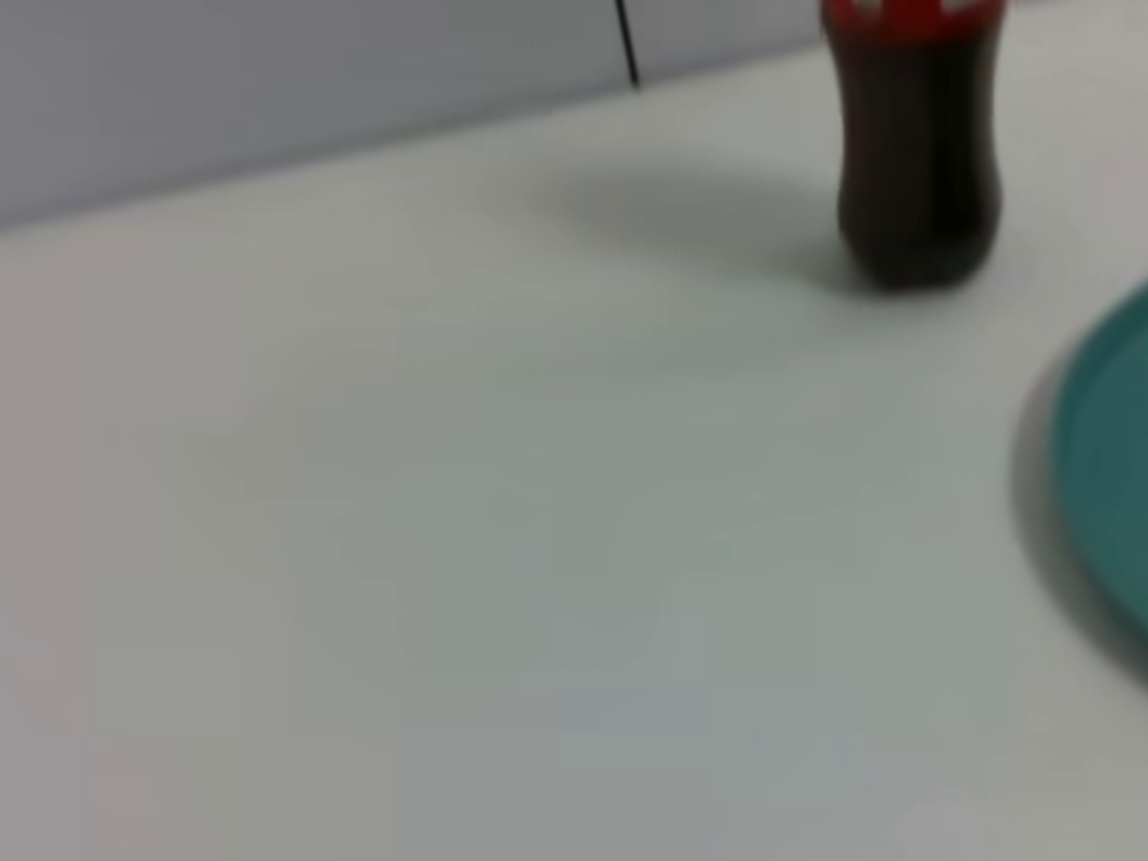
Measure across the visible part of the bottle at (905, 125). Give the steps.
Actual size ≈ 5.2 cm
Opposite edges: (845, 125), (992, 125)
Size in pixels = 992 - 845 = 147 px
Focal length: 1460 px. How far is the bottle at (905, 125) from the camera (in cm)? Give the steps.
Distance from the camera = focal length * actual size / size in pixels = 1460 * 5.2 / 147 = 51.6 cm
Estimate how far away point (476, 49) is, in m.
0.663
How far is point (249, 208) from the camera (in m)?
0.674
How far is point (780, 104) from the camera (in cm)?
68.3
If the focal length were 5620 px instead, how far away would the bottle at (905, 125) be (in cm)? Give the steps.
Distance from the camera = focal length * actual size / size in pixels = 5620 * 5.2 / 147 = 198.8 cm
